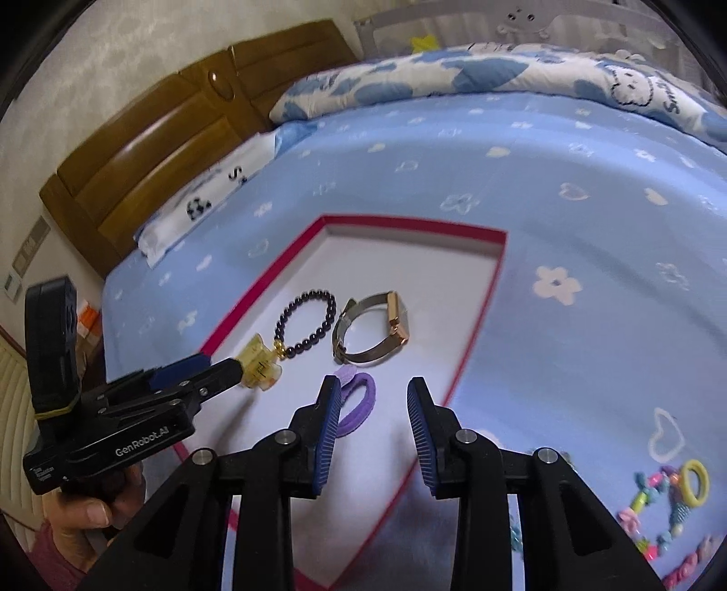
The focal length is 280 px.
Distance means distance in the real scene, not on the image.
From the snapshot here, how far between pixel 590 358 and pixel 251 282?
363 mm

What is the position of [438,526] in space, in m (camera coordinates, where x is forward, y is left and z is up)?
(0.118, -0.038, -0.119)

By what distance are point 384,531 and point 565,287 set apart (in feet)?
0.71

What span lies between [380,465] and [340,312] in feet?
0.44

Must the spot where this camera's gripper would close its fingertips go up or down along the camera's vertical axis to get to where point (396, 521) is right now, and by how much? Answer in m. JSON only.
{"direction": "down", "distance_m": 0.083}

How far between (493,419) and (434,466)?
0.10 m

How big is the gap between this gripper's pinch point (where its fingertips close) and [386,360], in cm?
7.1

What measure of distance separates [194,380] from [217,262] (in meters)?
0.33

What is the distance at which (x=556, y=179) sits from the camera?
0.26 metres

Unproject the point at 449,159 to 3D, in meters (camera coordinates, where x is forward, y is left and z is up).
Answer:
(0.364, -0.121, 0.230)

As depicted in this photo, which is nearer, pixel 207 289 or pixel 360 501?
pixel 360 501

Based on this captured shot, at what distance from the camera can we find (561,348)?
159mm

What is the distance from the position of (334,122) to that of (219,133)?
541 mm

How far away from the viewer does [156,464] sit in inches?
7.71

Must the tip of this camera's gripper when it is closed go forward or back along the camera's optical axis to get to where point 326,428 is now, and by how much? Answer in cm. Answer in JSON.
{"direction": "back", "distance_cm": 4.2}

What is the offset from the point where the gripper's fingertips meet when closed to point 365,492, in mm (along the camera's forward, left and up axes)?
(14, 3, -71)

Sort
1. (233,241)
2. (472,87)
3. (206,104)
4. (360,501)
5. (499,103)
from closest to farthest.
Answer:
(360,501) → (233,241) → (499,103) → (472,87) → (206,104)

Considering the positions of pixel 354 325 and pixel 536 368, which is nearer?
pixel 536 368

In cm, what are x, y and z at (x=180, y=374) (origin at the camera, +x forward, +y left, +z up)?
(18.5, 15.2, -5.1)

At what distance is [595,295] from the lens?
16.8 cm

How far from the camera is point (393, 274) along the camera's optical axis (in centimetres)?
25.3

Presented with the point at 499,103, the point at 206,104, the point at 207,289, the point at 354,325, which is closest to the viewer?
the point at 354,325

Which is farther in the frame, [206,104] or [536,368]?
[206,104]

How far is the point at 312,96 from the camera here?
90.6 cm

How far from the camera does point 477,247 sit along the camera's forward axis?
0.758 feet

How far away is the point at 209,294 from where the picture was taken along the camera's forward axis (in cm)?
35.4

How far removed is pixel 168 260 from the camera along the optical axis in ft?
1.79
